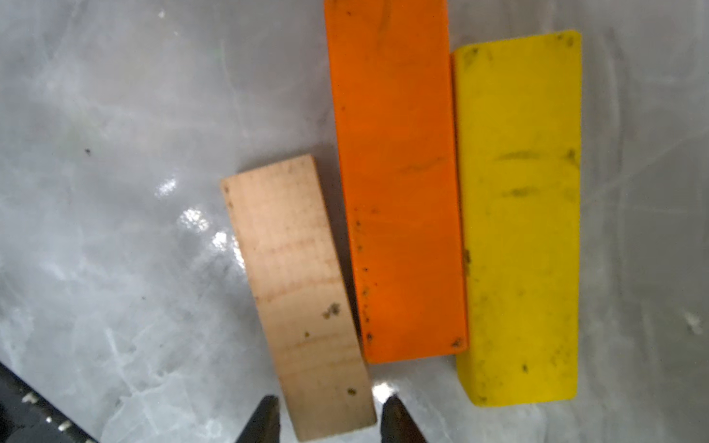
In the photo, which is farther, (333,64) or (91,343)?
(91,343)

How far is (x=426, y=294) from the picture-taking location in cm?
8.9

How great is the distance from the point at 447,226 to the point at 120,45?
10.1cm

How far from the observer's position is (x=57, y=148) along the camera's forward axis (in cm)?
9.0

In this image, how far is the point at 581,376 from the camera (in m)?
0.11

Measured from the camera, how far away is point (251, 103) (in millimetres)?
92

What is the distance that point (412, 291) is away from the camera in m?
0.09

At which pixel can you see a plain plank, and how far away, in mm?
[298,292], 87 mm

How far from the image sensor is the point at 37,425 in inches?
4.03

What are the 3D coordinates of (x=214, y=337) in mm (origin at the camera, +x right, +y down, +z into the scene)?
(-46, 35, 102)

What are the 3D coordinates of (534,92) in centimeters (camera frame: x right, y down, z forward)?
(4.2, -2.9, 8.2)

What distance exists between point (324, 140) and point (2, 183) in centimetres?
9.9

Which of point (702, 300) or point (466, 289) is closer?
point (466, 289)

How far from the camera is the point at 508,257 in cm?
8.8

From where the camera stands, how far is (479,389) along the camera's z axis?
0.09 m

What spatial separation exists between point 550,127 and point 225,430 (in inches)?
5.11

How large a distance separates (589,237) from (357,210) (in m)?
0.07
